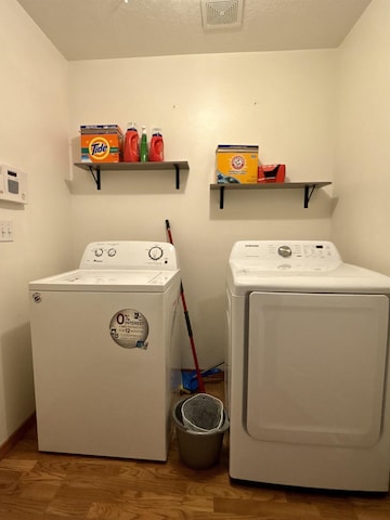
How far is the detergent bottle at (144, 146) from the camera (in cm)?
200.6
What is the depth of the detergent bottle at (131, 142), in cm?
200.6
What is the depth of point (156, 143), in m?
2.01
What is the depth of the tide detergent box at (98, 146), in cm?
199.5
